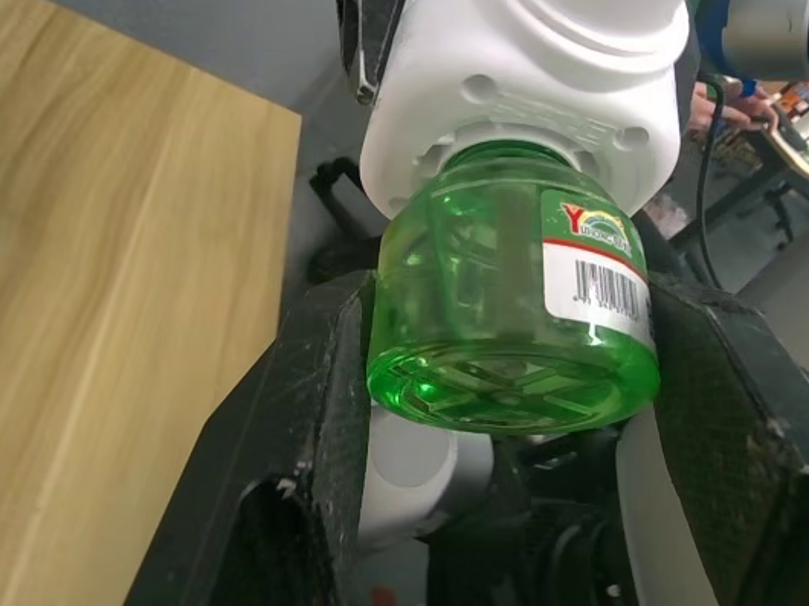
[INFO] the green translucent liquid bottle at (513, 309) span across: 3.9 centimetres
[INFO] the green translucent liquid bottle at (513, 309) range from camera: 7.4 centimetres
